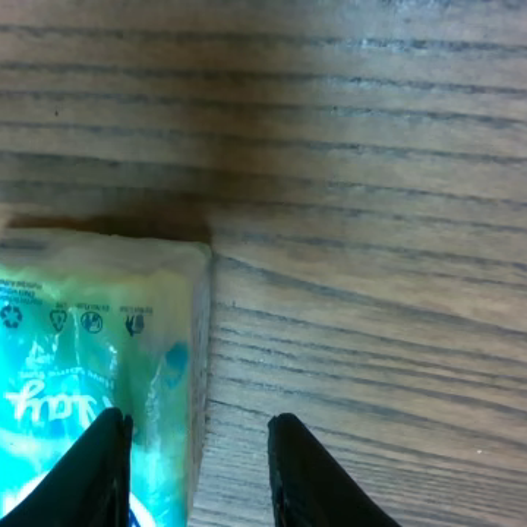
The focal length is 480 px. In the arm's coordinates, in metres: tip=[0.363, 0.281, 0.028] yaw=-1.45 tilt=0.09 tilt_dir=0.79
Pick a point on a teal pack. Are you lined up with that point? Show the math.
Teal pack: at (85, 305)
Where the gripper would land: (219, 350)
Gap right in the image ≈ -0.024 m
Gap up in the image ≈ 0.026 m
Image right, in the arm's axes = (cos(yaw), sin(yaw)) = (cos(-1.45), sin(-1.45)) = (0.121, -0.993)
Image up, in the arm's axes = (-sin(yaw), cos(yaw)) = (0.993, 0.121)
Move = gap right × image right + gap up × image up = -0.024 × (0.121, -0.993) + 0.026 × (0.993, 0.121) = (0.023, 0.027) m
Goal = tip + move = (0.363, 0.281) + (0.023, 0.027) = (0.386, 0.308) m
Length of the move = √(0.023² + 0.027²) = 0.035 m
Lined up (within 0.02 m)? 0.035 ≥ 0.02, so no
